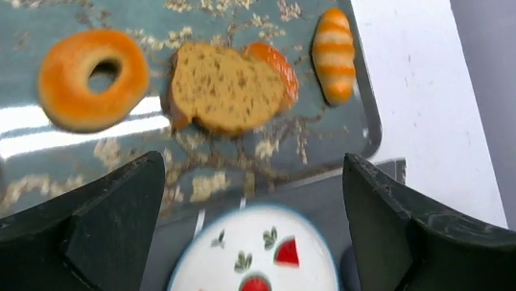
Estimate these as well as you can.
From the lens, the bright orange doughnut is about 12.2 in away.
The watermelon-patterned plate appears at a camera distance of 15.6 in.
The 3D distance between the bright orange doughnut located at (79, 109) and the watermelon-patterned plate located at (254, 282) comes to 9.7 in.
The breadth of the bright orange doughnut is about 3.6 in.
